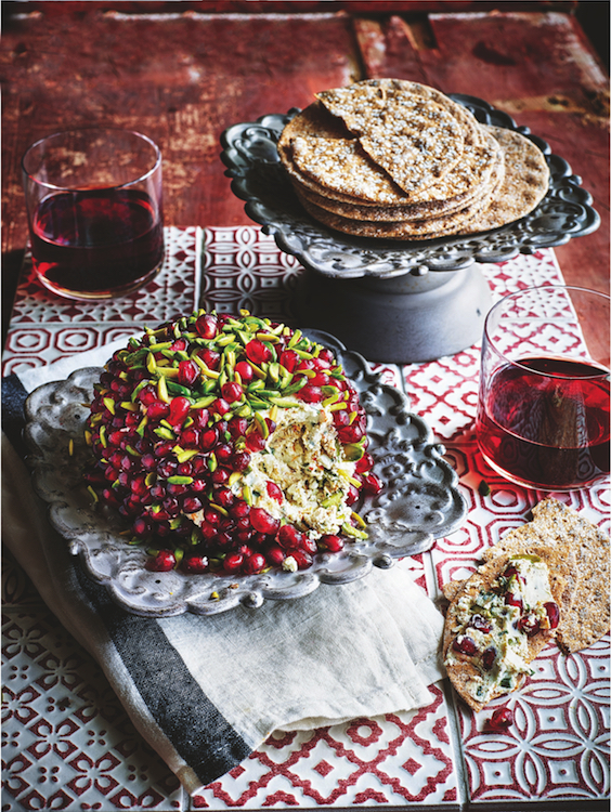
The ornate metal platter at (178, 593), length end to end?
8.5 inches
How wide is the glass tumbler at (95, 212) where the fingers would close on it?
3.6 inches
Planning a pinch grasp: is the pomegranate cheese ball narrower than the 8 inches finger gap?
yes
